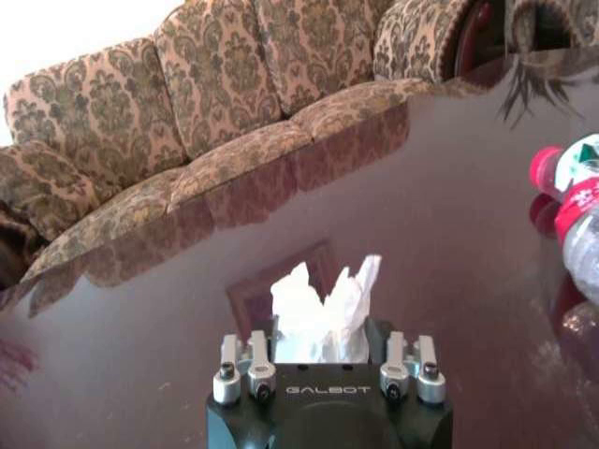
From the lens, the spot at (317, 70) is about 156 cm away.
The z-distance from the camera to the spot at (73, 37) is 162 cm.
The spot at (293, 136) sits 113 cm from the camera.
The distance between the lens and the spot at (197, 34) is 150 cm.
The segment joining the spot at (197, 34) and the spot at (85, 294) has a length of 130 cm.
The depth of the spot at (213, 130) is 155 cm.
